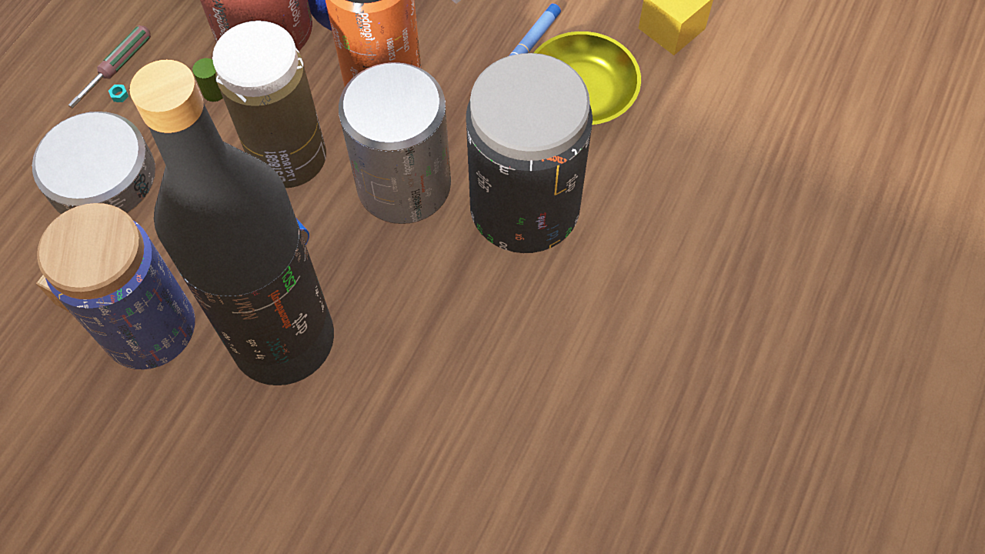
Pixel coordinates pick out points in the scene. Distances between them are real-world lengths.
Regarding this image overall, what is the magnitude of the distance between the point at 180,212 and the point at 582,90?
0.273m

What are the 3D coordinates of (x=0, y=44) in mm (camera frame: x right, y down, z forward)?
(-807, -382, 1691)

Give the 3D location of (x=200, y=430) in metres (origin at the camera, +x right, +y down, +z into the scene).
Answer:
(-0.204, 0.107, 0.722)

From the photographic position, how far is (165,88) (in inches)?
19.00

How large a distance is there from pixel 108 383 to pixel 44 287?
81mm

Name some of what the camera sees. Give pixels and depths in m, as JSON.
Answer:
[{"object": "jar", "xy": [527, 151], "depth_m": 0.657}, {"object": "screwdriver", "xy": [117, 59], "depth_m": 0.849}]

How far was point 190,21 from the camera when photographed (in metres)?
0.883

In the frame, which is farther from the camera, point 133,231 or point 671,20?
point 671,20

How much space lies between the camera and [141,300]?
0.661 meters

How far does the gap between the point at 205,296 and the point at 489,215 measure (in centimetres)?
22.2

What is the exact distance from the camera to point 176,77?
485mm

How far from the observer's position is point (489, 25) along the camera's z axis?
88.0 centimetres

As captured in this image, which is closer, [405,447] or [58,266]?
[58,266]

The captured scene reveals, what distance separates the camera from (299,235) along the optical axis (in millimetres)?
623

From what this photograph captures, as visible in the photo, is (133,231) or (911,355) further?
(911,355)

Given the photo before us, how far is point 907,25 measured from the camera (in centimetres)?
87.9

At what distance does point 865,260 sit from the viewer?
0.779 metres

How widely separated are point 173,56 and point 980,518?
0.712 meters
